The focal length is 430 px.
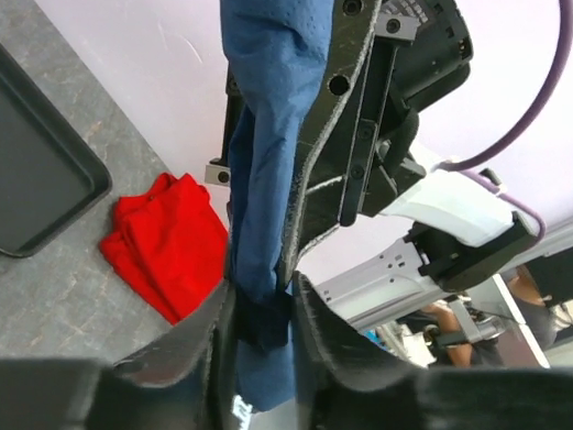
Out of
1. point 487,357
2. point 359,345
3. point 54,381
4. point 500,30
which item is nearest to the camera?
point 54,381

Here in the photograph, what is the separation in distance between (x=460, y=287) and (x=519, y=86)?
417 millimetres

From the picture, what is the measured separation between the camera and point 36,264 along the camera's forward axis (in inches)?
18.32

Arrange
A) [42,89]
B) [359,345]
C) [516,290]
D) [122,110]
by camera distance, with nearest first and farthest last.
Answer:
1. [359,345]
2. [42,89]
3. [122,110]
4. [516,290]

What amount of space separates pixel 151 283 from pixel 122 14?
1.565 feet

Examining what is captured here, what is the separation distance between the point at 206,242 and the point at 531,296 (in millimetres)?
752

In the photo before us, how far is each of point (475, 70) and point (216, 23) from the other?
444mm

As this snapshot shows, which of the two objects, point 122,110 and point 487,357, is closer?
point 122,110

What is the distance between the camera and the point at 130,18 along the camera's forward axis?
743 millimetres

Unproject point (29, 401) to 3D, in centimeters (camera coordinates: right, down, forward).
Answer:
(-2.0, 1.4, 3.2)

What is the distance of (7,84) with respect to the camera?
563mm

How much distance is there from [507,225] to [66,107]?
62.5cm

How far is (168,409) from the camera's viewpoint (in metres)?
0.049

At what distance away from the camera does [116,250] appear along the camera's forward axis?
56.3cm

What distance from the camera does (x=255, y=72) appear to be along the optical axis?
0.337 ft

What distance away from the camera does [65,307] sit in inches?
18.51

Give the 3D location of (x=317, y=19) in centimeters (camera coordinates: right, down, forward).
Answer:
(0.7, -4.5, 10.1)

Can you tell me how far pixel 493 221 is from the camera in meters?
0.446

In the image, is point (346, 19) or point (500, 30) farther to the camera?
point (500, 30)

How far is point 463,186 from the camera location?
0.410m

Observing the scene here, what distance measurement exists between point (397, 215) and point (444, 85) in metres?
0.145

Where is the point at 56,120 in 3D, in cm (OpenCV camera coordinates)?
(-32.2, -13.3, 59.1)

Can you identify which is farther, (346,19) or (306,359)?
(346,19)
